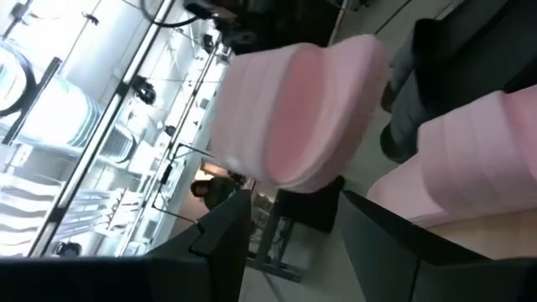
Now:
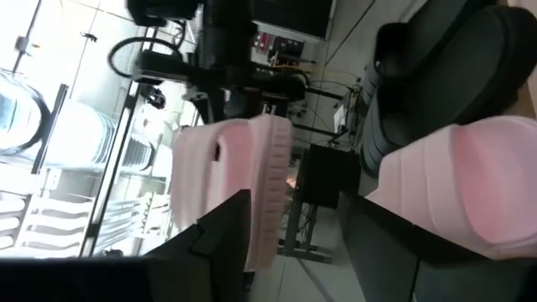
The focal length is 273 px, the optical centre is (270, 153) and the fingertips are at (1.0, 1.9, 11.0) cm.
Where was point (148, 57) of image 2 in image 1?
out of view
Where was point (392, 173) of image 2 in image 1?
[434, 136]
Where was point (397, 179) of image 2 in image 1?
[440, 141]
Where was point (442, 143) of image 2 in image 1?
[491, 104]
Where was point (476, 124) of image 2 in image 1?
[521, 92]
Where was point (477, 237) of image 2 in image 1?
[533, 182]
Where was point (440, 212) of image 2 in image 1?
[494, 163]
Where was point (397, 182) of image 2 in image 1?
[440, 144]
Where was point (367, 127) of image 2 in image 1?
[399, 105]
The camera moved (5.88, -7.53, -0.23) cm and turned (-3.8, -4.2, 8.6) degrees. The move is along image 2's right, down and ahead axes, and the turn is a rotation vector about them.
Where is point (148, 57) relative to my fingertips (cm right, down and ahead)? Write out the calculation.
In image 1: out of view, so can't triangulate
Depth ≈ 22.9 cm
Right of the camera = (x - centre x) * depth / focal length = (148 - 270) * 22.9 / 273 = -10.2 cm
Down from the camera = (y - centre y) * depth / focal length = (57 - 153) * 22.9 / 273 = -8.1 cm
Offset = (right, down, depth) - fingertips = (-10.2, -8.1, 22.9) - (1.0, 1.9, 11.0) = (-11.2, -10.0, 11.9) cm
Is that point where the fingertips would close? no
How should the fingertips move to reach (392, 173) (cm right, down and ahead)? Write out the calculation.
In image 1: (434, 136)
Lens distortion: small
With the camera's turn undone = (434, 136) rotated by (3.8, 4.2, -8.6) degrees = (458, 89)
Shift in y = 89 - 173 = -84 px
Pixels from centre = 89 - 153 = -64 px
Depth = (focal length * move down - pixels from centre * move ahead) / shift = (273 * (-7.53) - (-64) * (-0.23)) / (-84) = (-2055.69 - 14.72) / (-84) = -2070.41 / (-84) = 24.6 cm
Right of the camera = (x - centre x) * depth / focal length = (392 - 270) * 24.6 / 273 = 11.0 cm
Down from the camera = (y - centre y) * depth / focal length = (173 - 153) * 24.6 / 273 = 1.8 cm
Offset = (right, down, depth) - fingertips = (11.0, 1.8, 24.6) - (1.0, 1.9, 11.0) = (10.0, -0.1, 13.6) cm
Is that point where the fingertips would close? no
